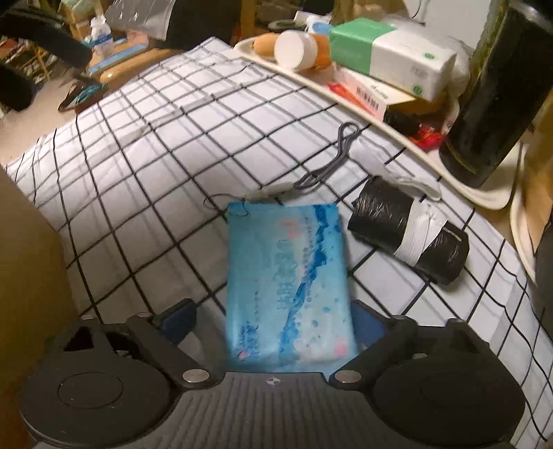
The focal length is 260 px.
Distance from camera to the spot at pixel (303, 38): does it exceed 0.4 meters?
no
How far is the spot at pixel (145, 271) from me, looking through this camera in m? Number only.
0.167
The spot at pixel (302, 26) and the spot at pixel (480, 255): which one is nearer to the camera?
spot at pixel (480, 255)
